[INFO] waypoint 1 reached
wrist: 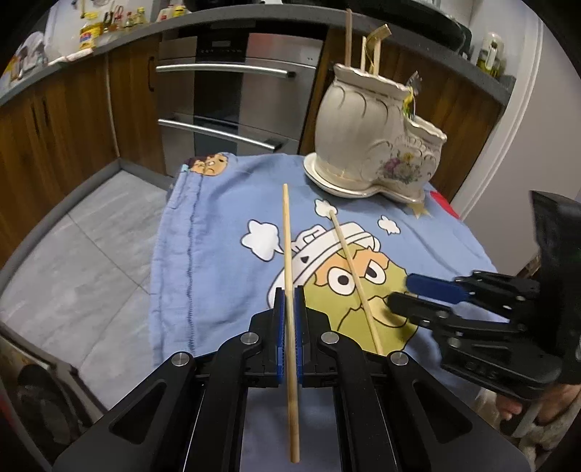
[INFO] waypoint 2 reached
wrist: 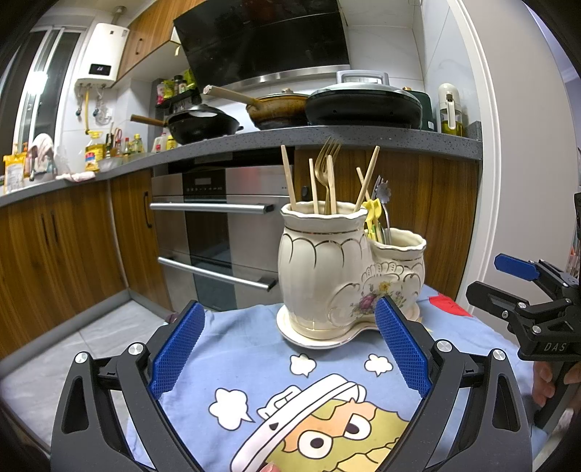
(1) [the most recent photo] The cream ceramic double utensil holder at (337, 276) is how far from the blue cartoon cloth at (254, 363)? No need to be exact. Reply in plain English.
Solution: 124 millimeters
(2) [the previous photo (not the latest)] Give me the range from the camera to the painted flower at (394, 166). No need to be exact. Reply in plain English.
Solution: Close to 228 millimeters.
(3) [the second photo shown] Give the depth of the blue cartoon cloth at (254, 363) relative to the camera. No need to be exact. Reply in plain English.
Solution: Maybe 201 millimeters.
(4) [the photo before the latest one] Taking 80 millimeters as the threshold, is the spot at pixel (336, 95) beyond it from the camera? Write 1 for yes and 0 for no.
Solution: 1
